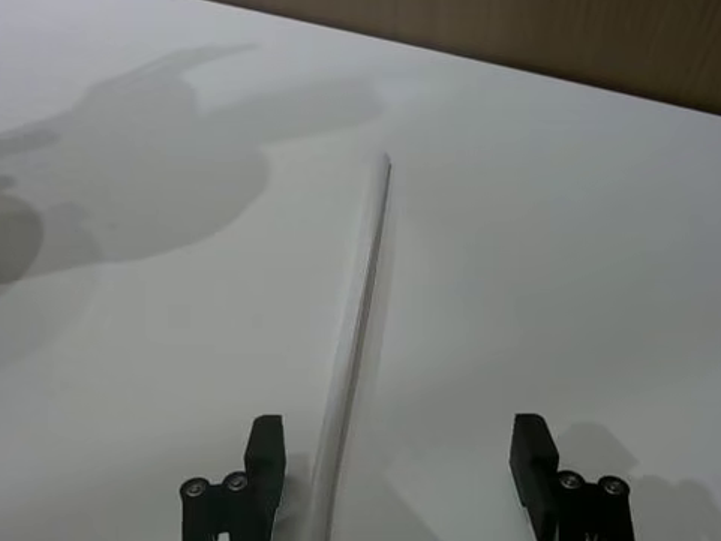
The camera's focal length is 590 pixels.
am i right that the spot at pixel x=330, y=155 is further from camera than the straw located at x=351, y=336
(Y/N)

Y

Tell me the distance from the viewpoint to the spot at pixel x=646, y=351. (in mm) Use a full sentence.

Looking through the camera, the spot at pixel x=646, y=351 is about 213 mm away.

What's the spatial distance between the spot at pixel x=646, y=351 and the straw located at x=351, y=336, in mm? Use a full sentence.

A string stretched from the spot at pixel x=646, y=351 to the straw located at x=351, y=336 would measure 108 mm.

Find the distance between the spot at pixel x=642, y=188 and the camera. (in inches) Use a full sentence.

The distance between the lens and the spot at pixel x=642, y=188 is 11.0 in.

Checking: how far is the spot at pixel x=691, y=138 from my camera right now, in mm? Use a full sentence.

The distance between the lens and the spot at pixel x=691, y=138 is 306 mm.

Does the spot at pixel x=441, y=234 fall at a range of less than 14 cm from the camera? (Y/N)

N

